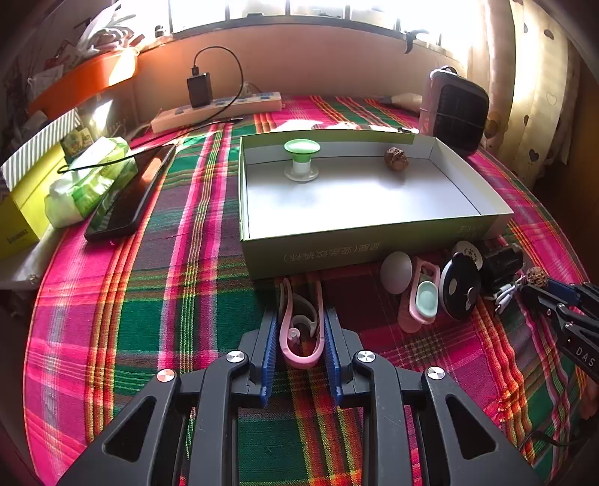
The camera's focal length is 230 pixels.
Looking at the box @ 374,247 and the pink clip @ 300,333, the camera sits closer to the pink clip.
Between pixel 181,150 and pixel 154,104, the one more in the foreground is pixel 181,150.
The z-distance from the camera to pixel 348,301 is 13.5 cm.
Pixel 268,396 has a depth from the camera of 7.0 cm.
